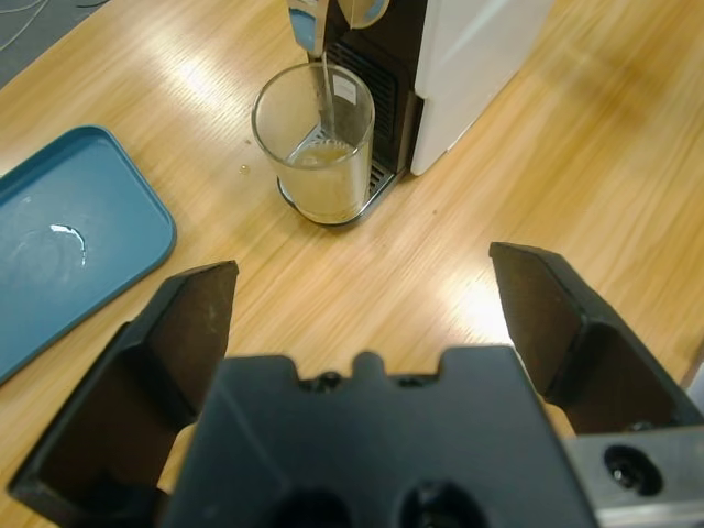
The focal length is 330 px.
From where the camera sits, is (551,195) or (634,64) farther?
(634,64)

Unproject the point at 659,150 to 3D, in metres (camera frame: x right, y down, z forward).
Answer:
(0.288, -0.130, 0.306)

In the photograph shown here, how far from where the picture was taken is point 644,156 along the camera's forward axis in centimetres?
30.4

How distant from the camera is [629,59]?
33.2cm

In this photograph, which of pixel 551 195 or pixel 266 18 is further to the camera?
pixel 266 18

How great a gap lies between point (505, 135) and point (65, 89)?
0.45 m

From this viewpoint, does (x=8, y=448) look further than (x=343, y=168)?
Yes

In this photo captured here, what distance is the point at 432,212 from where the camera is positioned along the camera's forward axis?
0.29m

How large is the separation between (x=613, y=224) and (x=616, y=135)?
95 mm

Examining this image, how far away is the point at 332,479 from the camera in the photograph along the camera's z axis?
4.2 cm

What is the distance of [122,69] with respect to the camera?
335 mm

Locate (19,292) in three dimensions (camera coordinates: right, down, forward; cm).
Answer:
(-29.7, 0.6, 27.7)

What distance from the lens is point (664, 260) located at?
0.917 feet

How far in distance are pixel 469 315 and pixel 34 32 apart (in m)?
2.18

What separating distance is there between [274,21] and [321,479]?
0.44m

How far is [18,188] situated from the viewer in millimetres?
299

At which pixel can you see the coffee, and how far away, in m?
(319, 176), 0.196 m

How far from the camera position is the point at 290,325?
0.27 m
